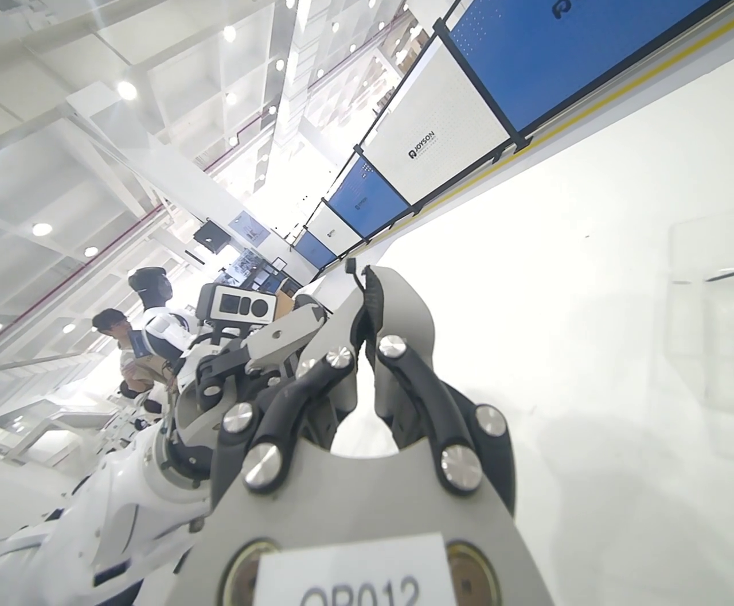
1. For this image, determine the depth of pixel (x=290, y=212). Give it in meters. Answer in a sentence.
Pixel (x=290, y=212) lies at roughly 5.44 metres from the camera.
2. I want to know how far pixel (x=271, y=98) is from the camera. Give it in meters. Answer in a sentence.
The distance from the camera to pixel (x=271, y=98) is 5.33 metres.
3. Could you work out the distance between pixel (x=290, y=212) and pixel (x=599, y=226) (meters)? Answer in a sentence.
A string stretched from pixel (x=290, y=212) to pixel (x=599, y=226) would measure 5.75 metres.
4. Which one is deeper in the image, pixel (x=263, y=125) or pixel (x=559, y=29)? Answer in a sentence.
In this photo, of pixel (x=559, y=29) and pixel (x=263, y=125), the more distant one is pixel (x=263, y=125).
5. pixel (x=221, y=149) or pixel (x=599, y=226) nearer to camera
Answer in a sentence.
In this photo, of pixel (x=221, y=149) and pixel (x=599, y=226), the one closer to the camera is pixel (x=599, y=226).
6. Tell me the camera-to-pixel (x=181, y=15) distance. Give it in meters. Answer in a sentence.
The estimated depth of pixel (x=181, y=15) from the camera is 3.53 metres.
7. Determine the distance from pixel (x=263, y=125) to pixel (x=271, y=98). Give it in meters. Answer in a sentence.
The distance of pixel (x=263, y=125) from pixel (x=271, y=98) is about 0.53 metres.
